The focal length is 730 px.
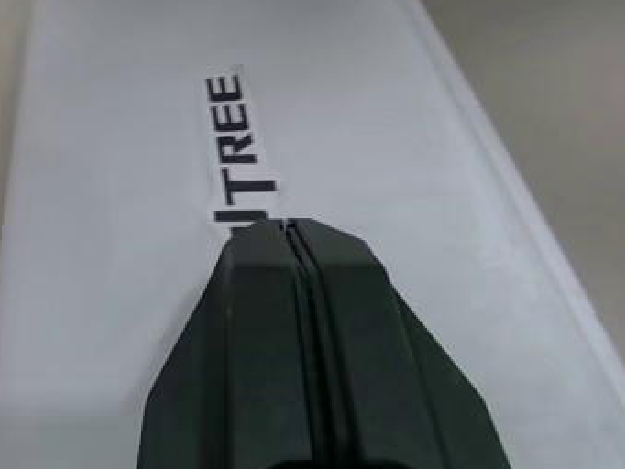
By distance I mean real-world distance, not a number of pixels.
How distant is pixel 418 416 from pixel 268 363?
1.4cm

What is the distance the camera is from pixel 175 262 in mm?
108

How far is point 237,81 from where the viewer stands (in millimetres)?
130

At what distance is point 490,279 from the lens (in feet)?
0.335

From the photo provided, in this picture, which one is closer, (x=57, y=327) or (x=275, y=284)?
(x=275, y=284)

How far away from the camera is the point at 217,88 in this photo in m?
0.129

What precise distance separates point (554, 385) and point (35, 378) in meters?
0.070

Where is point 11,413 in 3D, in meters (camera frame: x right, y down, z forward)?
(-0.042, 0.025, 0.099)

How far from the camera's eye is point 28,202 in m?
0.121

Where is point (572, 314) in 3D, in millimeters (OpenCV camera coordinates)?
(35, 11, 101)

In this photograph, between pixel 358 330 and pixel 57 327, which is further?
pixel 57 327

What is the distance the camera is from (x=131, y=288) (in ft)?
0.349

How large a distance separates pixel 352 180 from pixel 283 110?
0.066 feet

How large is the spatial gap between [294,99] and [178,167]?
0.078ft

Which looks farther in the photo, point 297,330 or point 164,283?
point 164,283

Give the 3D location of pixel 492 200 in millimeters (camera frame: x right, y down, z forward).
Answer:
(27, -5, 111)

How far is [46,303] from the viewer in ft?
0.353

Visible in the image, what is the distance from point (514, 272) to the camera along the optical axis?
10.3 cm

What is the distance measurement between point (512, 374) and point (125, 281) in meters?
0.056

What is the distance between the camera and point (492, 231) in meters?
0.107

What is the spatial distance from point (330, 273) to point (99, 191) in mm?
60
